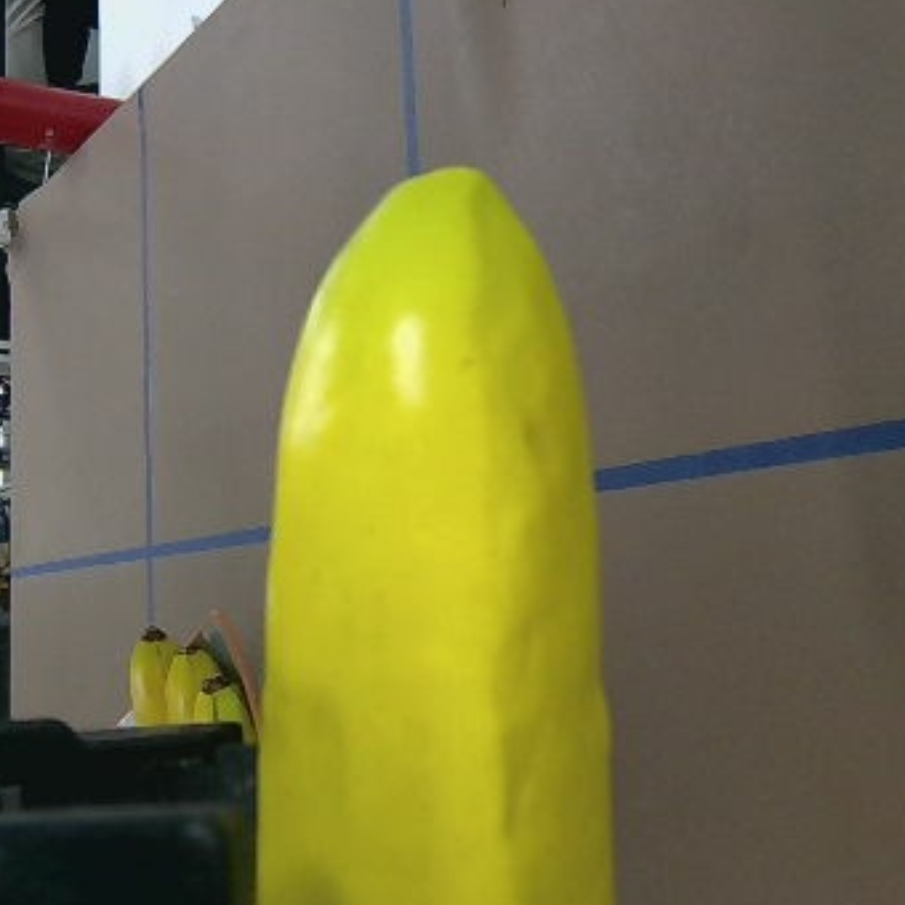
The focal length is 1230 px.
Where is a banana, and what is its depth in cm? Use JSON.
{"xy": [435, 903], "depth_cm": 12.1}
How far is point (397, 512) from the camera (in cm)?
13.0
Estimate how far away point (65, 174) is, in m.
1.221
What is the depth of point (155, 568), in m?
0.981
